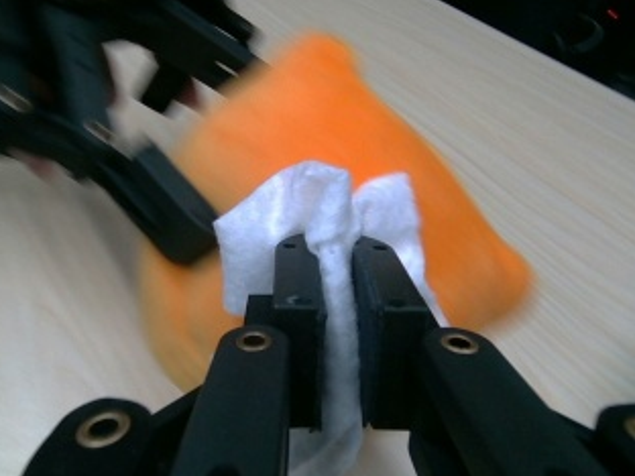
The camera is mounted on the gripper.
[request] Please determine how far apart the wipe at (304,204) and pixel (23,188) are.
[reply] about 23.4 cm
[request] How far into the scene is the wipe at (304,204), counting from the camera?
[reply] about 10.4 cm
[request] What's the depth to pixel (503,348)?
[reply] about 23.6 cm
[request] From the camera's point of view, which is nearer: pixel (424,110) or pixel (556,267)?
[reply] pixel (556,267)
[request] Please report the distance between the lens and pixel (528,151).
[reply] about 36.5 cm
